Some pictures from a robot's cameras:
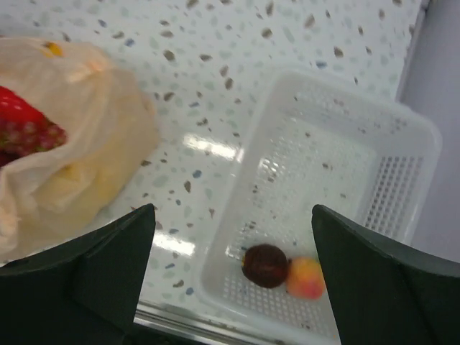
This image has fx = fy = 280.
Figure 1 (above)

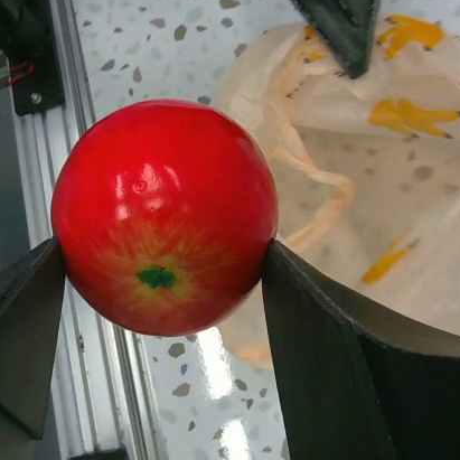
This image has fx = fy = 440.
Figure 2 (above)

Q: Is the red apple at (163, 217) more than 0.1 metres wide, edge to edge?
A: nope
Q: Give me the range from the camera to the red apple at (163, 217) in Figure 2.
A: 0.119 metres
